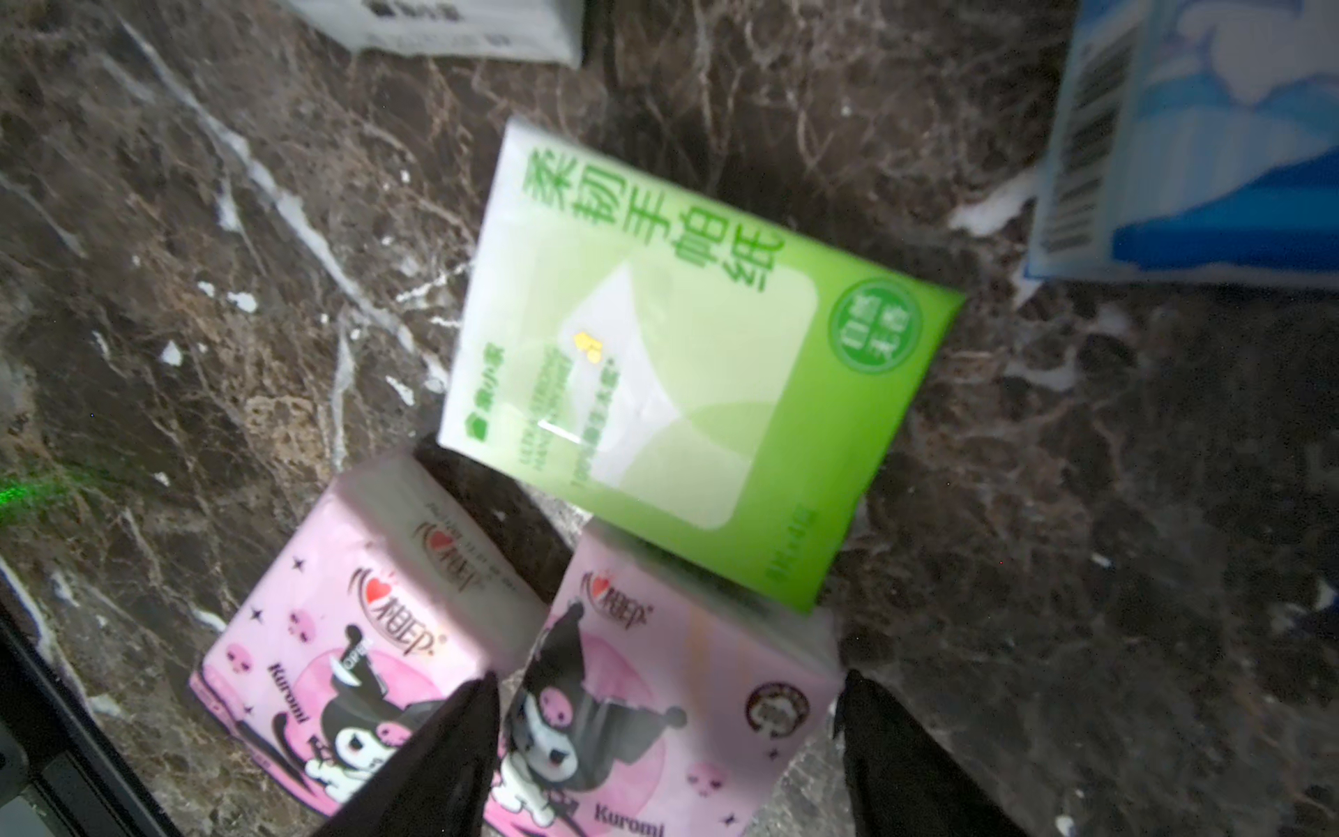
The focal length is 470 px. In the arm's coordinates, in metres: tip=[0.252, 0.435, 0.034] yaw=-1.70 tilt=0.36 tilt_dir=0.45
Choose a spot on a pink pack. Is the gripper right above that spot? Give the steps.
Pink pack: at (653, 636)
Where the gripper would land: (666, 695)
Offset right in the picture ≈ 0.000 m
Offset up in the picture ≈ 0.018 m
Picture right, in the arm's axes = (cos(yaw), sin(yaw)) = (cos(-1.70), sin(-1.70)) = (-0.129, -0.992)
Picture up, in the arm's axes = (-sin(yaw), cos(yaw)) = (0.992, -0.129)
Move = offset right × picture right + offset up × picture up = 0.000 × (-0.129, -0.992) + 0.018 × (0.992, -0.129) = (0.018, -0.002) m
Goal = tip + move = (0.252, 0.435) + (0.018, -0.002) = (0.270, 0.433) m
Distance to move = √(0.018² + (-0.002)²) = 0.018 m
Lined up (within 0.02 m)? 0.018 < 0.02, so yes
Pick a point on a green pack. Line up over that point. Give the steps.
Green pack: at (688, 364)
Where the gripper would land: (666, 695)
Offset right in the picture ≈ 0.005 m
Offset up in the picture ≈ 0.062 m
Picture right, in the arm's axes = (cos(yaw), sin(yaw)) = (cos(-1.70), sin(-1.70)) = (-0.129, -0.992)
Picture up, in the arm's axes = (-sin(yaw), cos(yaw)) = (0.992, -0.129)
Move = offset right × picture right + offset up × picture up = 0.005 × (-0.129, -0.992) + 0.062 × (0.992, -0.129) = (0.061, -0.013) m
Goal = tip + move = (0.252, 0.435) + (0.061, -0.013) = (0.313, 0.422) m
Distance to move = √(0.061² + (-0.013)²) = 0.062 m
Lined up before the move (within 0.02 m)? 0.062 ≥ 0.02, so no
